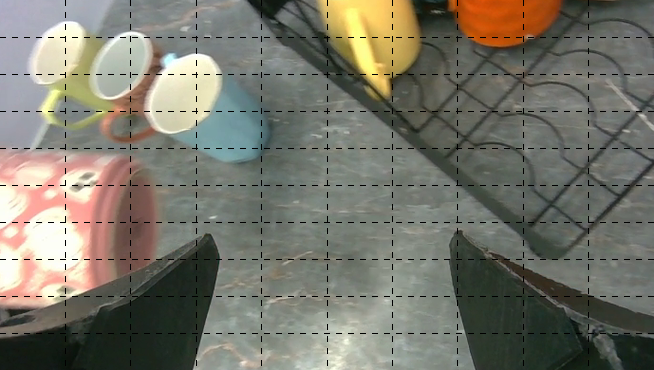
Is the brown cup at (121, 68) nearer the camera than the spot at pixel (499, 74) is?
No.

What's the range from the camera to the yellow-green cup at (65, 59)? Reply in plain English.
The estimated depth of the yellow-green cup at (65, 59) from the camera is 0.474 meters.

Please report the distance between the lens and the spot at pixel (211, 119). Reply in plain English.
The spot at pixel (211, 119) lies at roughly 0.371 meters from the camera.

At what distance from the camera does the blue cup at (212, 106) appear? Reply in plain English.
The picture puts the blue cup at (212, 106) at a depth of 0.366 meters.

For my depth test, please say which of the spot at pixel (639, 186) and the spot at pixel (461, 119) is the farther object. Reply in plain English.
Of the spot at pixel (639, 186) and the spot at pixel (461, 119), the more remote from the camera is the spot at pixel (461, 119).

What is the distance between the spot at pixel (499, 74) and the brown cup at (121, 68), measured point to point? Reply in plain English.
Measured in 3D, the distance from the spot at pixel (499, 74) to the brown cup at (121, 68) is 0.394 meters.

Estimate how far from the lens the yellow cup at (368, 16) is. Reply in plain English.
The estimated depth of the yellow cup at (368, 16) from the camera is 0.332 meters.

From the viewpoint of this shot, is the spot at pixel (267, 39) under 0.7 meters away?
Yes.

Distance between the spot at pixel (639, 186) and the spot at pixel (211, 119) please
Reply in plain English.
The spot at pixel (639, 186) and the spot at pixel (211, 119) sit about 0.361 meters from each other.

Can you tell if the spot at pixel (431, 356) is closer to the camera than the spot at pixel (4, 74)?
Yes.

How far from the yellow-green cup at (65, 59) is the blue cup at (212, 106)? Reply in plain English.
The blue cup at (212, 106) and the yellow-green cup at (65, 59) are 0.236 meters apart.

